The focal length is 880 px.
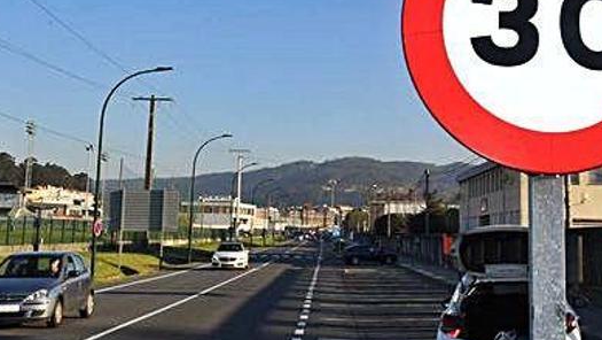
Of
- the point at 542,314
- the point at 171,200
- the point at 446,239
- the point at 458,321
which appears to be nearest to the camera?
the point at 542,314

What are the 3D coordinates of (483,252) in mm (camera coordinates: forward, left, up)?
(14153, -2867, -1299)

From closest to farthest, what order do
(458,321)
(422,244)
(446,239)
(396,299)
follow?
(458,321)
(396,299)
(446,239)
(422,244)

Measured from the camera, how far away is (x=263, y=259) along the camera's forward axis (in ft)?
245

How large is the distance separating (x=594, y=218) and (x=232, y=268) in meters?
26.6

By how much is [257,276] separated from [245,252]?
10.5 m

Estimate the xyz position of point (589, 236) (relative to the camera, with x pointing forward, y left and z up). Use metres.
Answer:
(27.50, -8.74, -2.01)

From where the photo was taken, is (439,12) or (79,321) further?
(79,321)

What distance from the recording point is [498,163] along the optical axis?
2.28 m

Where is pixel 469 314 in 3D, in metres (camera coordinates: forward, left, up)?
(10.85, -2.04, -1.75)

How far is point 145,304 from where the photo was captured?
25.3 metres

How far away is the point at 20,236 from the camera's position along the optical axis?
46096 millimetres

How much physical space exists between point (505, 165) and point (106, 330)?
667 inches

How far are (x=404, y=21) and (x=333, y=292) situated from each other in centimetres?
3155

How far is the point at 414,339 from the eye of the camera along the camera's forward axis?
18036 millimetres

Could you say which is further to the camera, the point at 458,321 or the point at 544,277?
the point at 458,321

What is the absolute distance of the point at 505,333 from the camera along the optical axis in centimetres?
1073

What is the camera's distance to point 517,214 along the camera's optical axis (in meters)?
64.4

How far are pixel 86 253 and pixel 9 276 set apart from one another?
3500cm

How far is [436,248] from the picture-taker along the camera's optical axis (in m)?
61.3

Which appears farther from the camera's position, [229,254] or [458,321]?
[229,254]

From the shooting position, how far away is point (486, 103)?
2184mm

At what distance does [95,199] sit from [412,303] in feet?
62.1
